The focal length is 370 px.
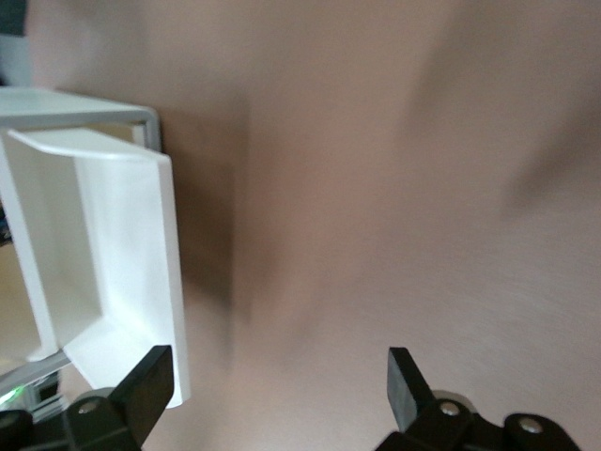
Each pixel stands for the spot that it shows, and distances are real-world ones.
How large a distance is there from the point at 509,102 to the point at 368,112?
0.283 ft

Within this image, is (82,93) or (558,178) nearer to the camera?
(558,178)

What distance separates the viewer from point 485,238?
217mm

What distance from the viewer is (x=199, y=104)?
0.367 meters

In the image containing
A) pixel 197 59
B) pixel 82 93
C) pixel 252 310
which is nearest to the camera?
pixel 197 59

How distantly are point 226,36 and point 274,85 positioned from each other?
0.235 feet

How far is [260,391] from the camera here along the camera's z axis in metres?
0.428

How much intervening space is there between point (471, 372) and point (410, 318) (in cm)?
5.2

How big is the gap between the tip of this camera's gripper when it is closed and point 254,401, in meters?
0.321

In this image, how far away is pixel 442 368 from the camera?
0.259 meters

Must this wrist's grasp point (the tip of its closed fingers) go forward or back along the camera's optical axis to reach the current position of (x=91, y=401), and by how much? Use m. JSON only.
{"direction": "back", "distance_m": 0.057}

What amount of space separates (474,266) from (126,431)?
20.5 cm

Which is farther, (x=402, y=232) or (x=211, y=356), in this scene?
(x=211, y=356)

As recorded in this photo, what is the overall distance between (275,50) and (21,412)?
10.73 inches

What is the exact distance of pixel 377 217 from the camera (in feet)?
0.865

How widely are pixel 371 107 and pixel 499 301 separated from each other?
0.148m

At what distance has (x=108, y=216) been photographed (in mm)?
388

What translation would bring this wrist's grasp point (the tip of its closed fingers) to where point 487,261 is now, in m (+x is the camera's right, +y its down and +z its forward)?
(0.122, -0.043, 0.056)

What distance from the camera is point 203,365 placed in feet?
1.683

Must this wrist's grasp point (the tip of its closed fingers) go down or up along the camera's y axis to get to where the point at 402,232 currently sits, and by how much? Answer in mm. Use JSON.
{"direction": "up", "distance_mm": 60}

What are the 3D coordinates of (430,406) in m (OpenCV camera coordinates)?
(0.037, 0.052, 0.106)

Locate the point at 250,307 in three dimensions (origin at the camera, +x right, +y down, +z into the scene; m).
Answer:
(-0.058, 0.085, 0.398)

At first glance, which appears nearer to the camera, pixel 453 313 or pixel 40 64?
pixel 453 313

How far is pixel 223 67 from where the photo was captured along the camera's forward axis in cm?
33.0

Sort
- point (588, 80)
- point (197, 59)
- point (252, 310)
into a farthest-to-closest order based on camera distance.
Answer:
1. point (252, 310)
2. point (197, 59)
3. point (588, 80)

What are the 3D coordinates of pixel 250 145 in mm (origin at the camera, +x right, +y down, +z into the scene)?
(-49, -77, 332)

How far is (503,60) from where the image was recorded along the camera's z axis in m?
0.189
